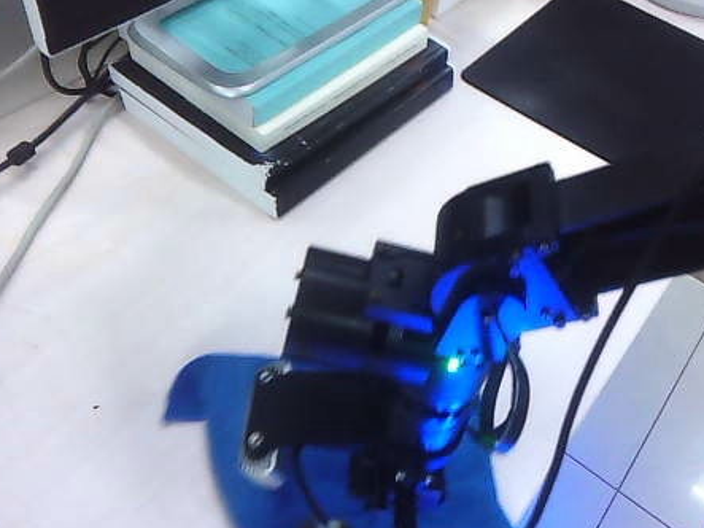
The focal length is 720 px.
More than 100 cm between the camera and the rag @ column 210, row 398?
No.
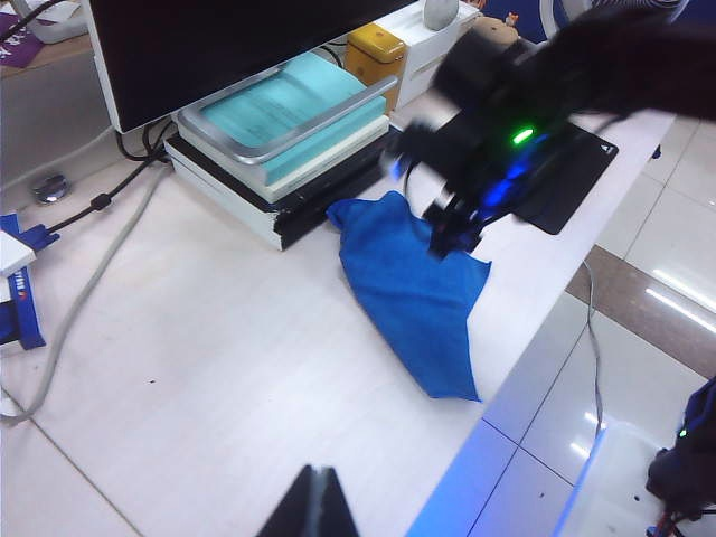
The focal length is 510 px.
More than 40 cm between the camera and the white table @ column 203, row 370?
Yes.
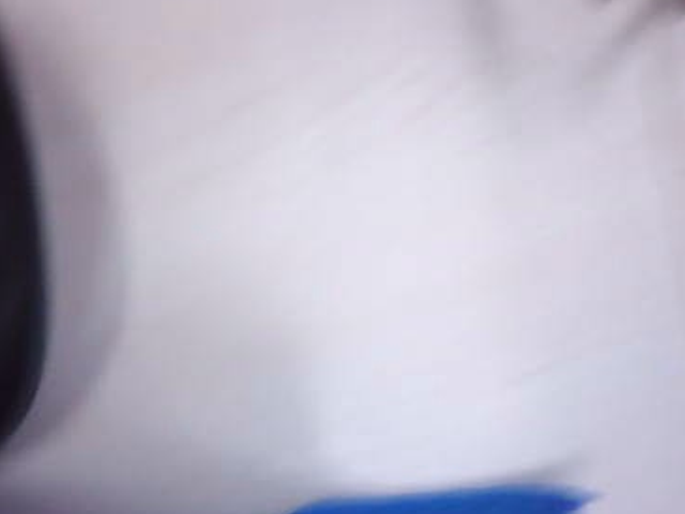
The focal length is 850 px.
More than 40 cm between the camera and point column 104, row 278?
No.
